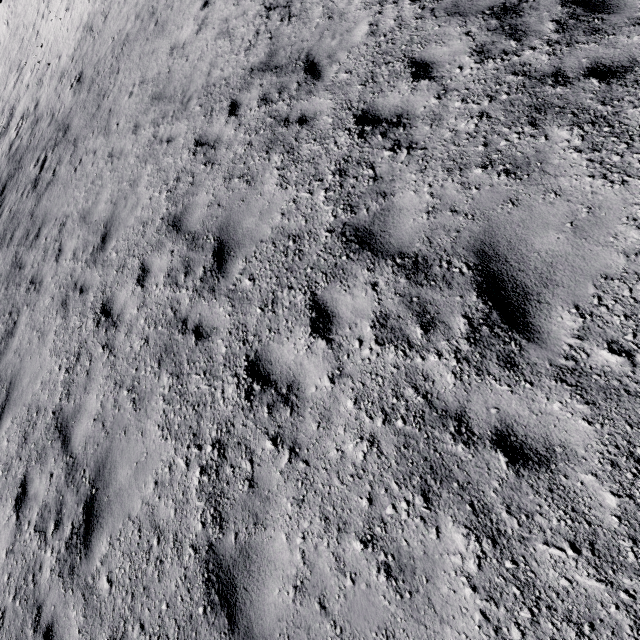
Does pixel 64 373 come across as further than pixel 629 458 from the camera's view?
Yes

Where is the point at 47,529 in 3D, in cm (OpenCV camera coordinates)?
(-397, 305, 466)

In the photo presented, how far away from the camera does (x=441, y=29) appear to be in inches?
194

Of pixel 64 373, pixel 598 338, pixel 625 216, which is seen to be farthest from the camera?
pixel 64 373

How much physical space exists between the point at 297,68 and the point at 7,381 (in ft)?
29.6

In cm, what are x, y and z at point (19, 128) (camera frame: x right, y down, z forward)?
(-1555, -991, 1656)

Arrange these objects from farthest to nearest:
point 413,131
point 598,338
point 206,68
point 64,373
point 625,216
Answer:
point 206,68 > point 64,373 > point 413,131 > point 625,216 > point 598,338

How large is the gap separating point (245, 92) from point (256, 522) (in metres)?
8.04

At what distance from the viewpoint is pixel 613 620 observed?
2.05 metres

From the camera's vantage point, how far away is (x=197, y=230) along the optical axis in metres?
5.85

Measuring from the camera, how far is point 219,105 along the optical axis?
7.33 metres

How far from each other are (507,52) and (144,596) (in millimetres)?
7930

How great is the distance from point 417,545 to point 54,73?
2488 cm

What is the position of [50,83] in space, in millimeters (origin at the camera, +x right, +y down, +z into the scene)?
(-13751, -12068, 16328)

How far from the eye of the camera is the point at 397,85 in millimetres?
4898

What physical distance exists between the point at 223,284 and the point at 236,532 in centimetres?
328

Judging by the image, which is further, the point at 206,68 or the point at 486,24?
the point at 206,68

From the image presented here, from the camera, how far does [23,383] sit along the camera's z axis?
6609mm

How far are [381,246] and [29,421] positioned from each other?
7073mm

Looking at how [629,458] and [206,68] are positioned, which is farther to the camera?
[206,68]

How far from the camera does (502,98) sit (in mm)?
3945

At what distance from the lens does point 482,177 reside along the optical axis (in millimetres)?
3666

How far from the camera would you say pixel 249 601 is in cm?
306
